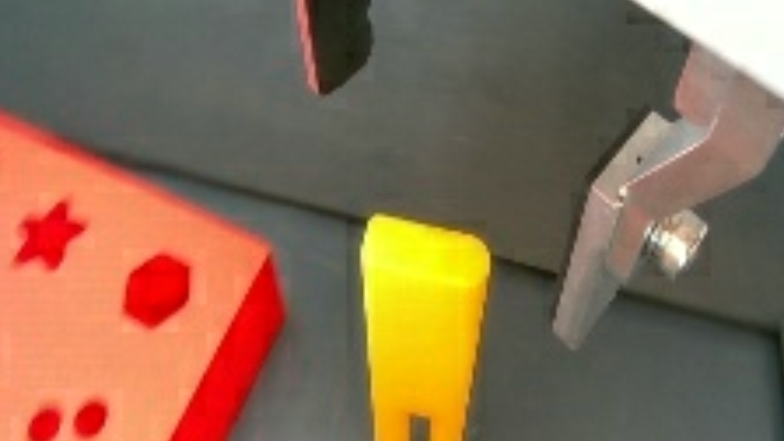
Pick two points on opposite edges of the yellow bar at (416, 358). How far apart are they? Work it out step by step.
Actual size ≈ 3.8 cm
Edges: (370, 351), (474, 367)
Apparent size = √((474 − 370)² + (367 − 351)²) = 105 px
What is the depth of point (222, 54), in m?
0.35
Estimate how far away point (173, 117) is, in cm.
36.8
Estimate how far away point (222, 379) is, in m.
0.28
